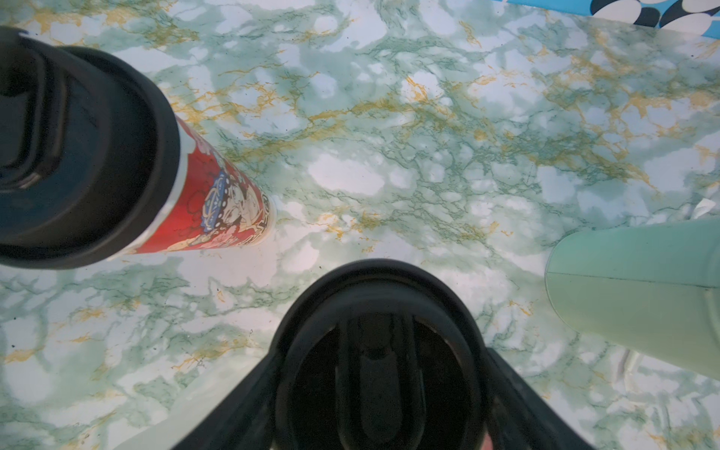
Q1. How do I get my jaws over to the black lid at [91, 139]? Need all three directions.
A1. left by 4.2 inches; up by 2.8 inches; forward by 1.3 inches

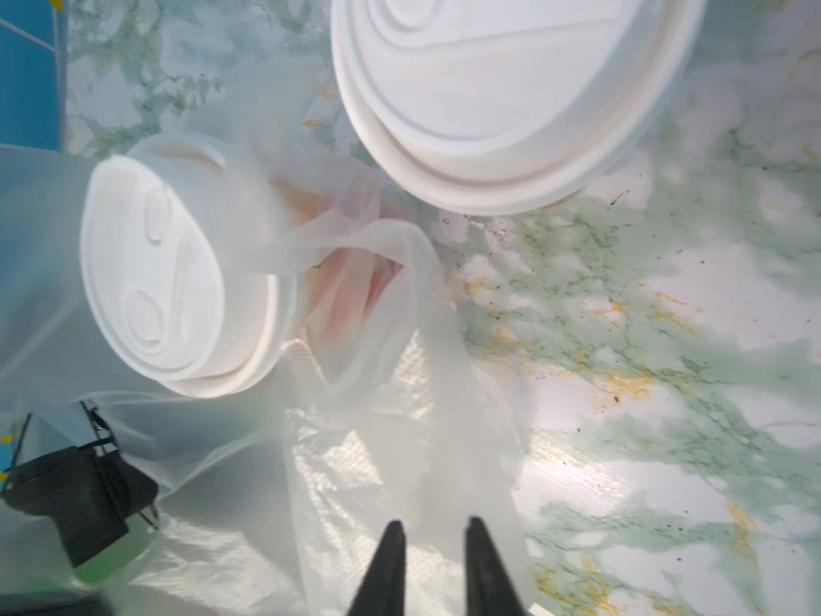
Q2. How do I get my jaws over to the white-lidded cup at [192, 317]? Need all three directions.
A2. left by 3.0 inches; up by 1.4 inches; forward by 1.9 inches

